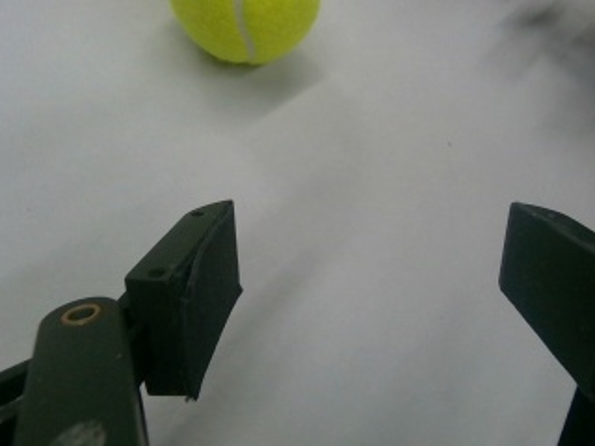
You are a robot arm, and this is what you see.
Input: How much distance separates the camera from the ball seen at (244,28), in cm?
Output: 16.0
Input: Find the distance between the surface at (183,47) and the camera. (Unit: cm)
Output: 19.5
Input: what depth is the surface at (281,361) at
(Unit: cm)
Output: 14.7
Input: So how far away from us is the surface at (579,212) in this picture, in cm?
Output: 21.8
